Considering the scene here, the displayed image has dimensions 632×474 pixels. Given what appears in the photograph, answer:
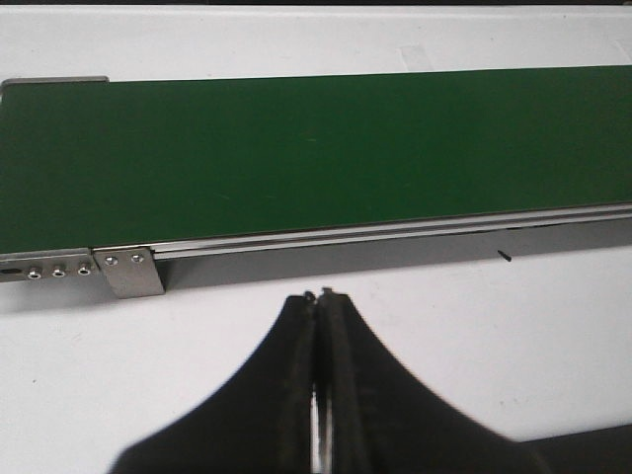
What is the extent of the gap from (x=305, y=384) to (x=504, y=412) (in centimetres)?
31.0

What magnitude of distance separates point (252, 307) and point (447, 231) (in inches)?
6.13

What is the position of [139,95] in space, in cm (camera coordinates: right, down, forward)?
(-13.7, -9.3, 37.7)

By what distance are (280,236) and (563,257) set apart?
0.25 meters

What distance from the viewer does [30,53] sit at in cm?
48.6

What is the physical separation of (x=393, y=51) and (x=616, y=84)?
222 mm

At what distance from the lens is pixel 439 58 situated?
54.6cm

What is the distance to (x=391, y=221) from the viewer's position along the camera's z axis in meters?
0.33

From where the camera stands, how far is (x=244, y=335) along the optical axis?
1.156 ft

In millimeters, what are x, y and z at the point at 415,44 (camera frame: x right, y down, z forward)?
(112, -194, 556)

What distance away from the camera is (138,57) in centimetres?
49.8

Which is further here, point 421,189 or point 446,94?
point 446,94

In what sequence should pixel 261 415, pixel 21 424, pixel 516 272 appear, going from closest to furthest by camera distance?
pixel 261 415
pixel 21 424
pixel 516 272

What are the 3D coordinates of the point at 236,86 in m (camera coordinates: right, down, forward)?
(-0.065, -0.104, 0.393)

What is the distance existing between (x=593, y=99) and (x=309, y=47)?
284 millimetres

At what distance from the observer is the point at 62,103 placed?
366 millimetres

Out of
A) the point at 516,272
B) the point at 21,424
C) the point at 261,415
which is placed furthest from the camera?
the point at 516,272

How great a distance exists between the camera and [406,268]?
15.56 inches

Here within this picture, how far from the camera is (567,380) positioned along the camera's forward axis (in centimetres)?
35.6

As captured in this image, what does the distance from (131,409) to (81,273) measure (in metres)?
0.10

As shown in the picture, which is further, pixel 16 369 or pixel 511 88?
pixel 511 88

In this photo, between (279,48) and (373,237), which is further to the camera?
(279,48)

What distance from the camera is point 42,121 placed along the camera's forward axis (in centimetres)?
35.4
